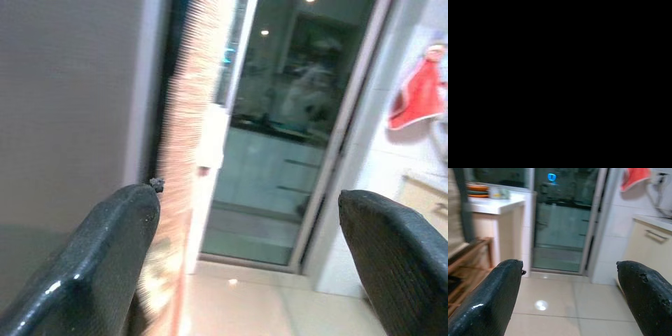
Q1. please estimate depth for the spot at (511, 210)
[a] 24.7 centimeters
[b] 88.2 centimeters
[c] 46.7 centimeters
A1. b

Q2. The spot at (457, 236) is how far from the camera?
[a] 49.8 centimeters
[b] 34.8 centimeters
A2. a

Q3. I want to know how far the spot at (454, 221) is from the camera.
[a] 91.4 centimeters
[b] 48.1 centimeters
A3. b

